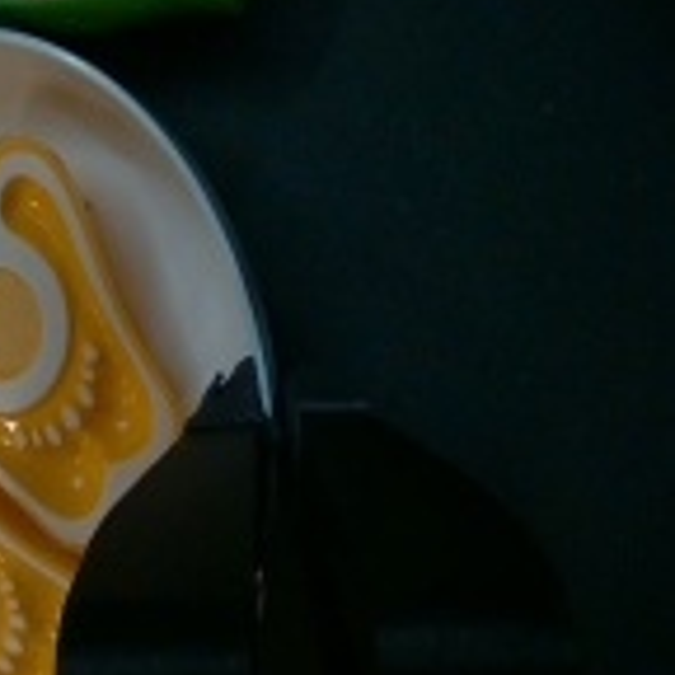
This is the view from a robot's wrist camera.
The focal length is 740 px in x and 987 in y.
Along the viewing direction, how far away is the spot at (x=550, y=255) (cm)? -> 17.1 cm.
I'd like the distance from the camera to the spot at (x=213, y=527). [cm] -> 8.5 cm.
How far is the spot at (x=410, y=49) from me, looking through this camera (cm)? -> 16.7 cm.
